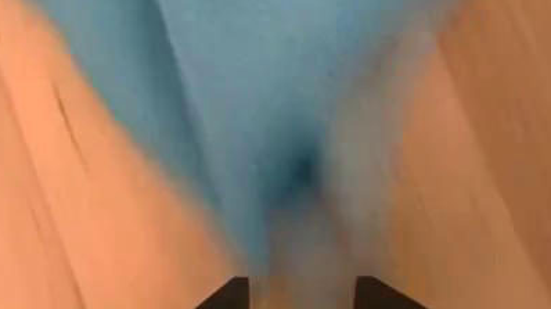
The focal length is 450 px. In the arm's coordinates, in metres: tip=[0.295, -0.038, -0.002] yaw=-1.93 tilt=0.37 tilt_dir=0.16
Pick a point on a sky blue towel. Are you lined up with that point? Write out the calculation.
Sky blue towel: at (222, 50)
Going straight down, the gripper lands at: (313, 291)
Offset right in the picture ≈ -0.022 m
Offset up in the picture ≈ 0.060 m
Picture right, in the arm's axes = (cos(yaw), sin(yaw)) = (cos(-1.93), sin(-1.93)) = (-0.352, -0.936)
Picture up, in the arm's axes = (-sin(yaw), cos(yaw)) = (0.936, -0.352)
Move = offset right × picture right + offset up × picture up = -0.022 × (-0.352, -0.936) + 0.060 × (0.936, -0.352) = (0.064, -0.001) m
Target = tip + move = (0.295, -0.038) + (0.064, -0.001) = (0.359, -0.039) m
Distance to move = √(0.064² + (-0.001)²) = 0.064 m
Lined up (within 0.02 m)? 0.064 ≥ 0.02, so no
